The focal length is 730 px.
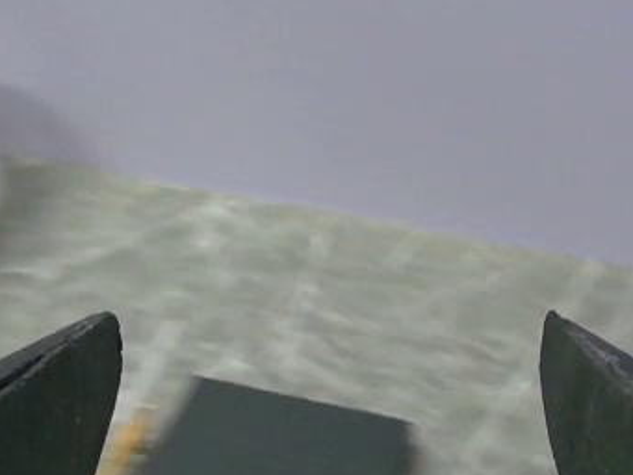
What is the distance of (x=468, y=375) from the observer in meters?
0.53

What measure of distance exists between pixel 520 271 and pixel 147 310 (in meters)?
0.31

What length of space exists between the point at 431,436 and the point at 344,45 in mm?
309

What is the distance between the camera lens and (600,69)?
1.691ft

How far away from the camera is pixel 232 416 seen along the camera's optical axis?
491mm

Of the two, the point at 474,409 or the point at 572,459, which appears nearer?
the point at 572,459

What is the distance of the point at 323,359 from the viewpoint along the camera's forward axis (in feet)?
1.82

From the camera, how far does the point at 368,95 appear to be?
0.60m

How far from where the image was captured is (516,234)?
2.070 ft

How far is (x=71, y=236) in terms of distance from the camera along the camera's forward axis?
695mm

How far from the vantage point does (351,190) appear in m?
0.67

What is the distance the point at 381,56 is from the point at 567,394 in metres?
0.48

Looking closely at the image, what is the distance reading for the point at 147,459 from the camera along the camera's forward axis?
472mm

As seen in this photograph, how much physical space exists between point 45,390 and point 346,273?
0.52m

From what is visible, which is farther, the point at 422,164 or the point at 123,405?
the point at 422,164

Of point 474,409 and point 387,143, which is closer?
point 474,409

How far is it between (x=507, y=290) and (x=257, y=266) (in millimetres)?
215

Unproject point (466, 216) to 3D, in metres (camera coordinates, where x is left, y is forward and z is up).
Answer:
(-0.133, 0.639, 0.019)

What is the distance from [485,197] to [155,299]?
293mm

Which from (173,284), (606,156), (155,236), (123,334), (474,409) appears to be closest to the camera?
(474,409)

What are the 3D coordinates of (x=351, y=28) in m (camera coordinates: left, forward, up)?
(-0.028, 0.573, 0.163)

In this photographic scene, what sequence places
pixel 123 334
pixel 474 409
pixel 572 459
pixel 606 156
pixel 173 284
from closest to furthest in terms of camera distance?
1. pixel 572 459
2. pixel 474 409
3. pixel 606 156
4. pixel 123 334
5. pixel 173 284

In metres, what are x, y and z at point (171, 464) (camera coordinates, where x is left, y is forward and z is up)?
(0.091, 0.466, -0.144)
